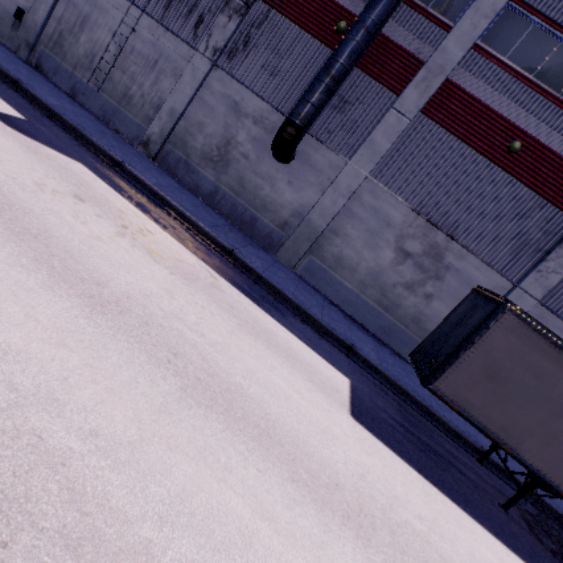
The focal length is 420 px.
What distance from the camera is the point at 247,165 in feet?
59.8

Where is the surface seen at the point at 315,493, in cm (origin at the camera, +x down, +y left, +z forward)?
(303, -44, 619)

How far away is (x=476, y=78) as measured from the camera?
16783mm

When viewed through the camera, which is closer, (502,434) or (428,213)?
(502,434)

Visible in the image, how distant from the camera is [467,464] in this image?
12652 millimetres

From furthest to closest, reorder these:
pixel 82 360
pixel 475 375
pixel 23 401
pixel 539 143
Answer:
1. pixel 539 143
2. pixel 475 375
3. pixel 82 360
4. pixel 23 401

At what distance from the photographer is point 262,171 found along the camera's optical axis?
1819cm

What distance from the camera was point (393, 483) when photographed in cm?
829

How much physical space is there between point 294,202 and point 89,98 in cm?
1076

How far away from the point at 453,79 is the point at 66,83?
16.7 metres

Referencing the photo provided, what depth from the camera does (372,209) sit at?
1790 cm

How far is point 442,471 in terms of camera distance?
35.2 ft

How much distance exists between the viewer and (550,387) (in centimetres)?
1076

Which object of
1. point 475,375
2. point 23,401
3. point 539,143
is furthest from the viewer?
point 539,143

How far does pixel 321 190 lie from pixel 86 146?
370 inches

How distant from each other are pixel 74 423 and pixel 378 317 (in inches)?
616

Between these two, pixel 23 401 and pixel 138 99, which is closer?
pixel 23 401

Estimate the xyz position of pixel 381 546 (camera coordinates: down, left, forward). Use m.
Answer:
(3.74, -1.36, 6.26)

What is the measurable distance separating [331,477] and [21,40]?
22.6m

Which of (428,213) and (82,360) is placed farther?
(428,213)

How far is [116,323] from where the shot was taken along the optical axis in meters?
6.21

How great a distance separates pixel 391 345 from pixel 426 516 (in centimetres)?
1084

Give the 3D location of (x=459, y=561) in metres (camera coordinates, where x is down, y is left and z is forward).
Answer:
(4.64, -2.88, 7.53)
